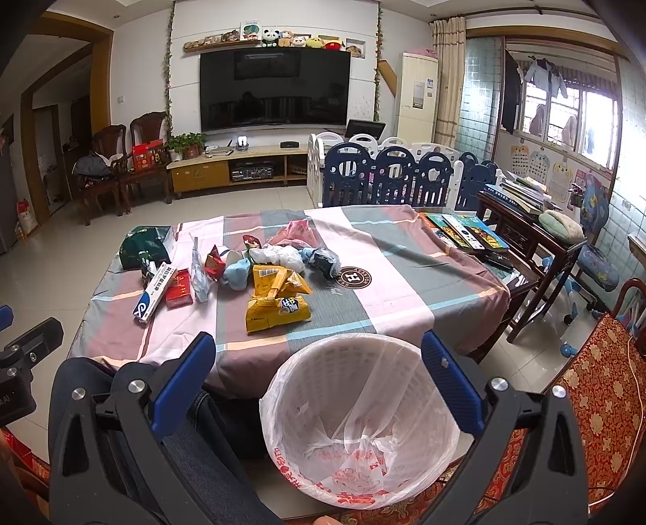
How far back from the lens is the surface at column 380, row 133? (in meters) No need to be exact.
2.7 m.

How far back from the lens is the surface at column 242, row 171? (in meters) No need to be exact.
2.3 m.

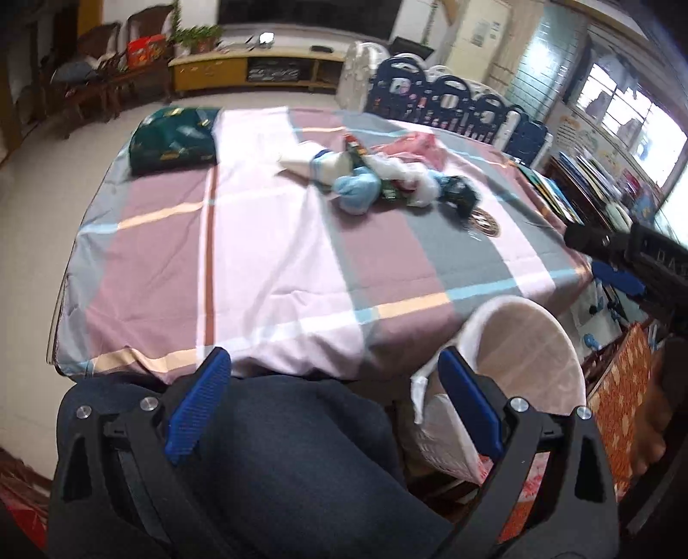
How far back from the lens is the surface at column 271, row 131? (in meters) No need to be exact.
0.5 m.

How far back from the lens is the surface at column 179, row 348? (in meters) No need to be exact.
0.2 m.

